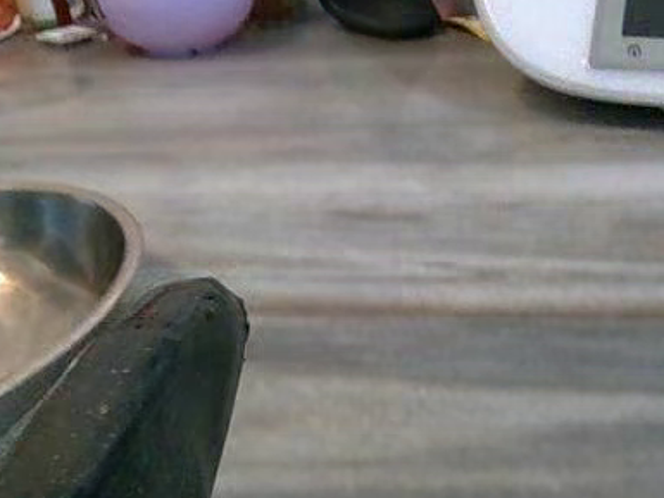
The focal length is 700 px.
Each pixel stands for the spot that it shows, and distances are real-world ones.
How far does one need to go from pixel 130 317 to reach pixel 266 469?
0.109 meters

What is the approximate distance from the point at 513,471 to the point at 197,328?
11.8 centimetres

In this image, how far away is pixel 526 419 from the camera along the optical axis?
187 mm

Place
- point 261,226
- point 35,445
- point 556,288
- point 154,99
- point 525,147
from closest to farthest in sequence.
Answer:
1. point 35,445
2. point 556,288
3. point 261,226
4. point 525,147
5. point 154,99

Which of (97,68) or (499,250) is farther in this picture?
(97,68)

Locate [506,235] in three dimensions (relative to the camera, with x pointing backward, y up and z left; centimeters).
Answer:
(-28.1, 0.6, -7.2)

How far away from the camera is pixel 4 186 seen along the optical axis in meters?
0.272

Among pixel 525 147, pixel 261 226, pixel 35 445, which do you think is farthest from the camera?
pixel 525 147

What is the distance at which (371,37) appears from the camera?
0.605 metres

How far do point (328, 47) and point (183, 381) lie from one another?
21.19 inches

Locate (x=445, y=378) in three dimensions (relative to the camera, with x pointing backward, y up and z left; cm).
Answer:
(-20.6, -3.9, -3.4)

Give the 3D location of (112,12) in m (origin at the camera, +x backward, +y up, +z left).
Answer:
(-0.566, 0.182, 0.168)

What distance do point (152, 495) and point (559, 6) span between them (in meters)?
0.383

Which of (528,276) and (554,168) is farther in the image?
(554,168)

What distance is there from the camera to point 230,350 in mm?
96

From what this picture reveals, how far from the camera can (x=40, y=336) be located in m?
0.232

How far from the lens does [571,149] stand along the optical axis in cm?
35.7

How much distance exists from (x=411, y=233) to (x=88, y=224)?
0.402ft

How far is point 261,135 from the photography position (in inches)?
16.02

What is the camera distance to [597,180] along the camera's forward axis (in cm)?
32.2

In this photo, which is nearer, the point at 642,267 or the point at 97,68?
the point at 642,267

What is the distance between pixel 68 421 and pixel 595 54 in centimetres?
37.2

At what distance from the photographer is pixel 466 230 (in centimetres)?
28.7
